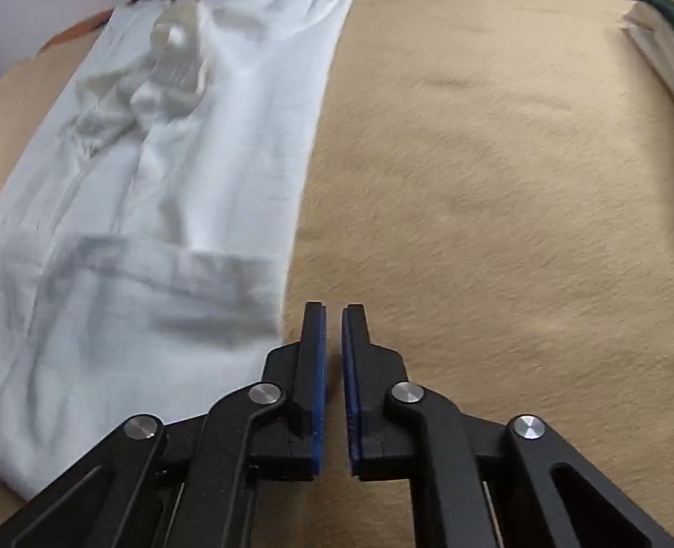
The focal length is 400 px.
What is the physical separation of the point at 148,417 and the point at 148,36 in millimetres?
308

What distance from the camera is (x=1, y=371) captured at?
0.419ft

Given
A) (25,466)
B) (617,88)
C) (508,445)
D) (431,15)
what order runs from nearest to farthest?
1. (508,445)
2. (25,466)
3. (617,88)
4. (431,15)

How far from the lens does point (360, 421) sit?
7.9 cm

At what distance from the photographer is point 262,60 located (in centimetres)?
19.8

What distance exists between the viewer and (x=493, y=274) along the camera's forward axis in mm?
126

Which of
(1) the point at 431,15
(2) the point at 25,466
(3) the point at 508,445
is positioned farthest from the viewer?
(1) the point at 431,15

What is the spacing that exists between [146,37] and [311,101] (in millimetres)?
197

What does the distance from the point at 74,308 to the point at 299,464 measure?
0.12 m

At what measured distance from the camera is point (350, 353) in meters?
0.10

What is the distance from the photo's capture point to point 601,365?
10.5cm

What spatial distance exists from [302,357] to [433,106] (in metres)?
0.13

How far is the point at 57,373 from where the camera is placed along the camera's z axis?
126 mm

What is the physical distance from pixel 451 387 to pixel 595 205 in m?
0.09

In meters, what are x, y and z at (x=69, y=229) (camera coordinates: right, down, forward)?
(-0.127, -0.017, 0.160)

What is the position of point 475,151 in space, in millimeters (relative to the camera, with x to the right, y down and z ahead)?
(57, -48, 152)

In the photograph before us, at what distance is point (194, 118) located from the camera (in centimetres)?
18.1

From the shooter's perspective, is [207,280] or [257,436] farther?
[207,280]

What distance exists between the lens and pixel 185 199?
0.506 ft

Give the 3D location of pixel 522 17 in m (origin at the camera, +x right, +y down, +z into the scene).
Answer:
(0.120, -0.157, 0.196)

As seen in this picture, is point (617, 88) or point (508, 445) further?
point (617, 88)

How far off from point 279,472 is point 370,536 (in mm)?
54
